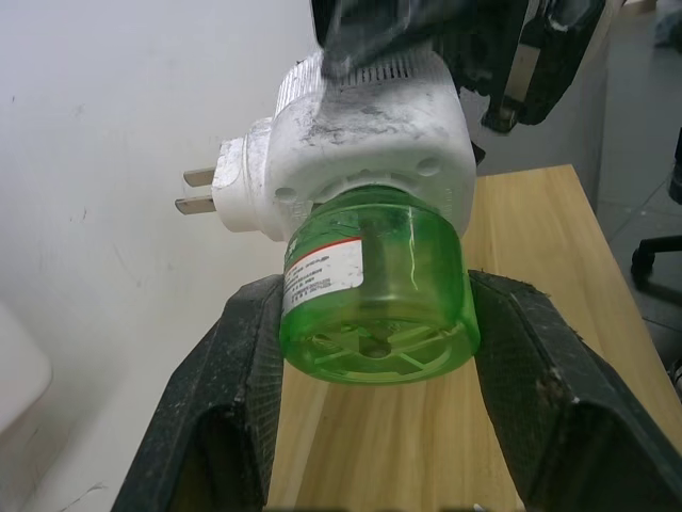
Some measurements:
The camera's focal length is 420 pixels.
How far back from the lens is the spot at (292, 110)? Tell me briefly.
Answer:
Along the camera's viewing axis, the spot at (292, 110) is 9.6cm out.
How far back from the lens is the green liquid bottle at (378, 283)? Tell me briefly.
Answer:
Along the camera's viewing axis, the green liquid bottle at (378, 283) is 7.3cm out.
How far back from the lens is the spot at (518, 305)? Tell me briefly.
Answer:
Along the camera's viewing axis, the spot at (518, 305) is 7.4cm out.
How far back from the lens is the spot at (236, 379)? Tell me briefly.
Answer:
Along the camera's viewing axis, the spot at (236, 379) is 6.2cm out.
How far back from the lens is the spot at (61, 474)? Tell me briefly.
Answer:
Along the camera's viewing axis, the spot at (61, 474) is 20.5cm out.
